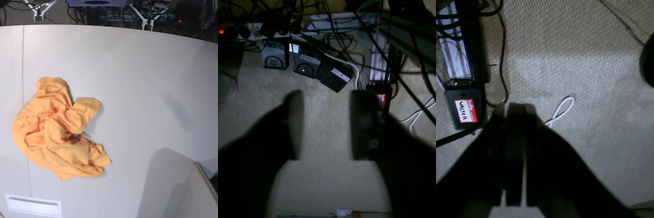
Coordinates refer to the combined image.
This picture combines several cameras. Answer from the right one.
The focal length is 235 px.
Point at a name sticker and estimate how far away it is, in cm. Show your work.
Location: (465, 110)
Edge pixels: (463, 99), (468, 122)
Span in the image = sqrt((468 - 463)^2 + (122 - 99)^2) = 24 px
Actual span ≈ 7.1 cm
Distance = focal length * actual span / span in the image = 235 * 7.1 / 24 = 69.5 cm
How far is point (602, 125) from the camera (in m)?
0.827
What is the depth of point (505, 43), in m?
0.642
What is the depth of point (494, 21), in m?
0.608
